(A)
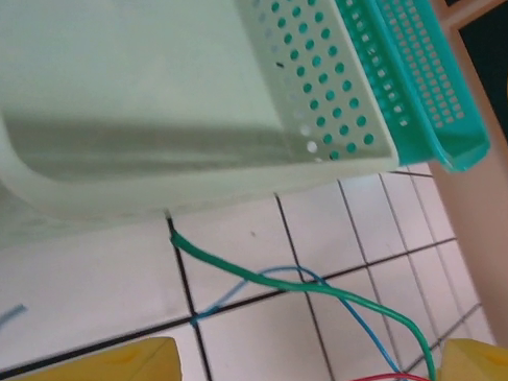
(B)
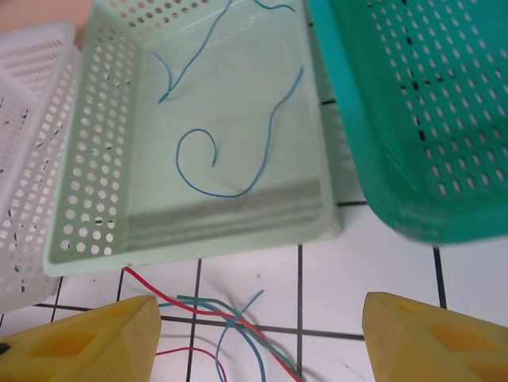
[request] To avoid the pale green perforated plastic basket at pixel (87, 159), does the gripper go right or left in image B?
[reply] right
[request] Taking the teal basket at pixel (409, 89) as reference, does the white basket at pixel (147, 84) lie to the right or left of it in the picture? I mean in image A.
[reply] left
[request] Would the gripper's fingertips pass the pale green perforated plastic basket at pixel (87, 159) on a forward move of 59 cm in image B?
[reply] yes
